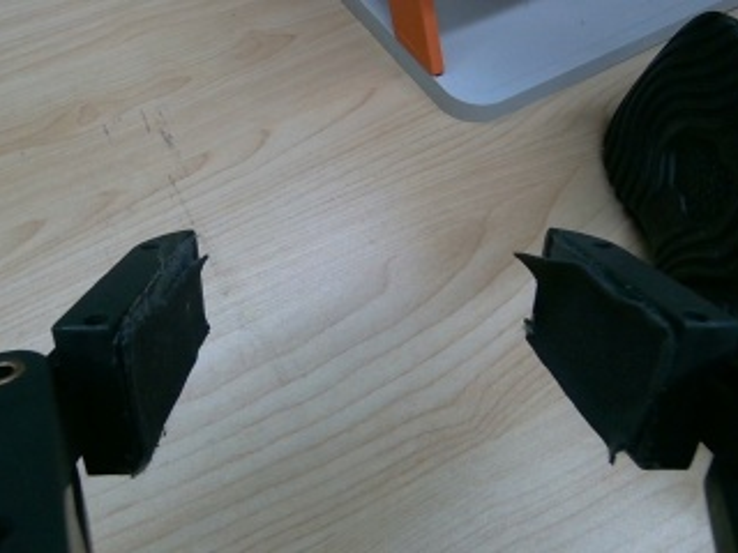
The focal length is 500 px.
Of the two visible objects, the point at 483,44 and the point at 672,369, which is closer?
the point at 672,369

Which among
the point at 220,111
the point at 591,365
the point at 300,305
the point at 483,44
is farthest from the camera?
the point at 483,44

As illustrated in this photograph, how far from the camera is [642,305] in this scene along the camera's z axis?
3.14 inches

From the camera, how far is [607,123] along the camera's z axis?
27.1cm

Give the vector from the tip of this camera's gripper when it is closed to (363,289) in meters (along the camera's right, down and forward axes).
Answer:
(-0.001, 0.010, 0.110)

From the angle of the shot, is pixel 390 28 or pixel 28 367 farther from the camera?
pixel 390 28

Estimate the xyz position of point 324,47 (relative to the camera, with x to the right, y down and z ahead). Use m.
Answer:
(-0.027, -0.134, 0.290)

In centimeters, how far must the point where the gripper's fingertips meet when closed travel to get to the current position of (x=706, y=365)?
6.3

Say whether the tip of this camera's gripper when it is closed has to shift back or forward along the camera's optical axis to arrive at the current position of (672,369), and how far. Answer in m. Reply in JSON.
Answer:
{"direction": "back", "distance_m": 0.033}

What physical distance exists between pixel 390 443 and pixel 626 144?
0.572 feet

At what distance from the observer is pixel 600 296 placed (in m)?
0.087

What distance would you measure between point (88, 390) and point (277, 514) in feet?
0.403

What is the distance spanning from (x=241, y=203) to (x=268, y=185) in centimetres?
1.7

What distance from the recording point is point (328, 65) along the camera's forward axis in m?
0.282

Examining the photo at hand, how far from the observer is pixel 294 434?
187 mm

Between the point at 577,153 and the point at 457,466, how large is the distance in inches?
6.63

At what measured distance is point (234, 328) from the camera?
0.205m

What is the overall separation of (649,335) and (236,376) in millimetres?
155

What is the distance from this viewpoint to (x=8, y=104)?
25.8 centimetres

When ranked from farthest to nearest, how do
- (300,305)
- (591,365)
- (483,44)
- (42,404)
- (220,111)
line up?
(483,44), (220,111), (300,305), (591,365), (42,404)

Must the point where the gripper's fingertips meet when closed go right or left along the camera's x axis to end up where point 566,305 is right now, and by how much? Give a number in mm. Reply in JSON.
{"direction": "right", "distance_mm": 39}

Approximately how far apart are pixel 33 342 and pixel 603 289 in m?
0.211

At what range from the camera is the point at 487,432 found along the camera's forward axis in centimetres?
19.2

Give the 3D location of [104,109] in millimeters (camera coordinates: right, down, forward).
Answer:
(-142, -90, 260)

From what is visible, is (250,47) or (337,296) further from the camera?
(250,47)

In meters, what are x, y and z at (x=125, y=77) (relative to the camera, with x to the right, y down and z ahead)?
(-0.137, -0.112, 0.271)

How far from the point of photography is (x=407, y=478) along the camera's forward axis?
18.2 centimetres
